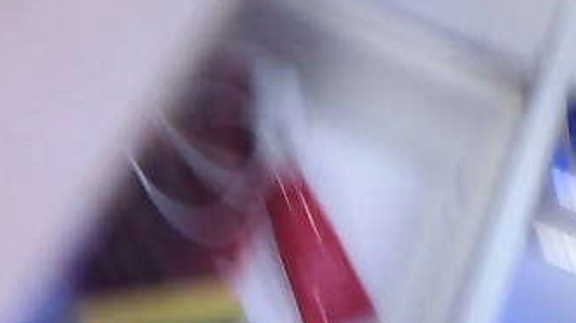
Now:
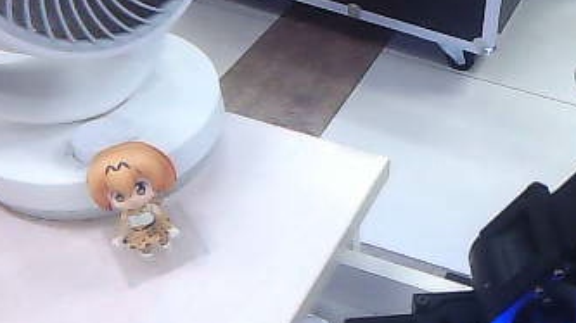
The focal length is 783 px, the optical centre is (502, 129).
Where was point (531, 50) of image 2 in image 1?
out of view
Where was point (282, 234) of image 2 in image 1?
out of view
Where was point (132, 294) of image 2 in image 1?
out of view
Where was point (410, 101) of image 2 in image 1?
out of view
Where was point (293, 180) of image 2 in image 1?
out of view
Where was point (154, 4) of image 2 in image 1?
out of view
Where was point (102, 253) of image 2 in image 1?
out of view
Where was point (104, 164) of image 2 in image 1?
out of view
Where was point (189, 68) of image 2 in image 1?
out of view
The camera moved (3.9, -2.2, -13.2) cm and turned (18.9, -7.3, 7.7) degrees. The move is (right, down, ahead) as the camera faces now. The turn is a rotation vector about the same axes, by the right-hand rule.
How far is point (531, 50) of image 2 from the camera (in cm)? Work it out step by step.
Same point in image 1: out of view, so can't triangulate
Estimated depth ≈ 210.3 cm
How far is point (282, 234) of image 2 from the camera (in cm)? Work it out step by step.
Same point in image 1: out of view, so can't triangulate
Estimated depth ≈ 63.9 cm
